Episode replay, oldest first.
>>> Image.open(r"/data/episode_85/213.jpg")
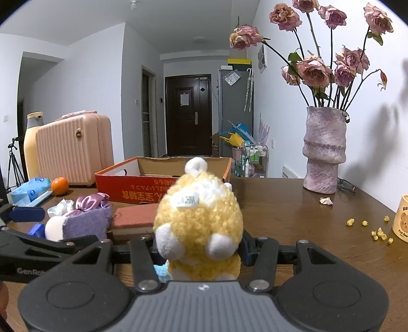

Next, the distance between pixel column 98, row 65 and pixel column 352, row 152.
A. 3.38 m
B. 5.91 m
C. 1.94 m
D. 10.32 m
A. 3.38 m
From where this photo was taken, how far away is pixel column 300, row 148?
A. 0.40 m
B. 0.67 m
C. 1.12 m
C. 1.12 m
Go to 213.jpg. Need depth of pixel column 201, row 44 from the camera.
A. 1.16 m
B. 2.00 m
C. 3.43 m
C. 3.43 m
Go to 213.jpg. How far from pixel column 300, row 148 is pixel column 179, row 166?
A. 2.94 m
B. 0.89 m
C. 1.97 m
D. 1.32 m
B. 0.89 m
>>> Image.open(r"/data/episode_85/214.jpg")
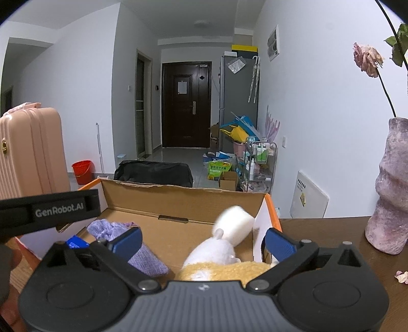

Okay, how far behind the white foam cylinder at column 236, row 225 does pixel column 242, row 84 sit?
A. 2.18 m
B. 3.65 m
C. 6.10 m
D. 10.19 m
A. 2.18 m
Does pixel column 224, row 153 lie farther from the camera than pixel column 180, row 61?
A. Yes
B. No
B. No
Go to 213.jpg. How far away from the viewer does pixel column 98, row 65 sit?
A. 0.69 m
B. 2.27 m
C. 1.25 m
B. 2.27 m
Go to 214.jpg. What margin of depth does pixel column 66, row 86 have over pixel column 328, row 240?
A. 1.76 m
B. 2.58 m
A. 1.76 m
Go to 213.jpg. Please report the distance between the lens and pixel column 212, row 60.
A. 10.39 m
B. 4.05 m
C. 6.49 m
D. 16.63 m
B. 4.05 m
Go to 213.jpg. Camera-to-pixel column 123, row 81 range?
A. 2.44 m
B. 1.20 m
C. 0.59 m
A. 2.44 m
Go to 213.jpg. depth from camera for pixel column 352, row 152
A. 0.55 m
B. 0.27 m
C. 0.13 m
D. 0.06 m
A. 0.55 m
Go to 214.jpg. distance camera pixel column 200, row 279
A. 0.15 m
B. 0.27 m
A. 0.15 m
